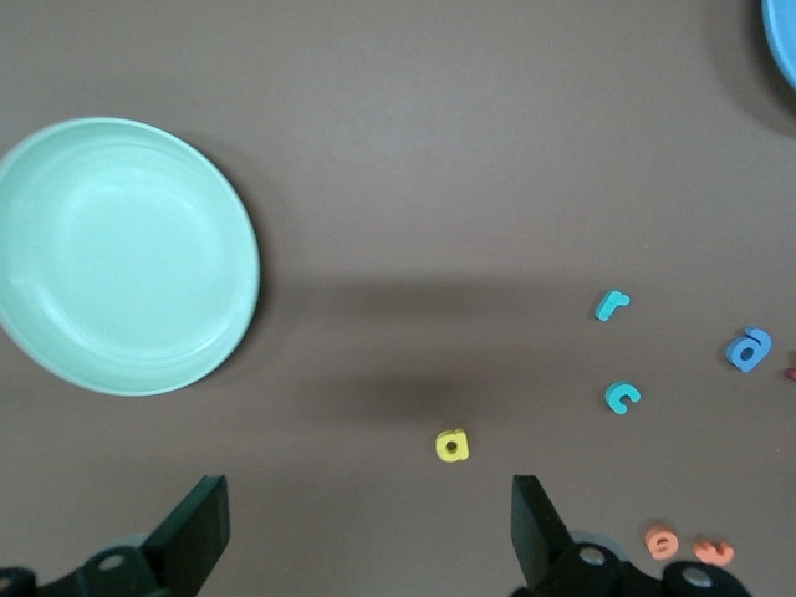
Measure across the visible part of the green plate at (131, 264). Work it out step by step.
Real size ≈ 19.6 cm
Opposite edges: (129, 121), (129, 394)
Size in pixels = 394 - 121 = 273 px
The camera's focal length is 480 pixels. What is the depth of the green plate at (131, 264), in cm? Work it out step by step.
Distance from the camera = focal length · real size / size in pixels = 480 · 19.6 / 273 = 34.5 cm
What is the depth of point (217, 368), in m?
0.38
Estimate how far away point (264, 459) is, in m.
0.40
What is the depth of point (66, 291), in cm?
35.9
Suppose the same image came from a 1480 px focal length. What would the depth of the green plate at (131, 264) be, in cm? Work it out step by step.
Distance from the camera = focal length · real size / size in pixels = 1480 · 19.6 / 273 = 106.3 cm
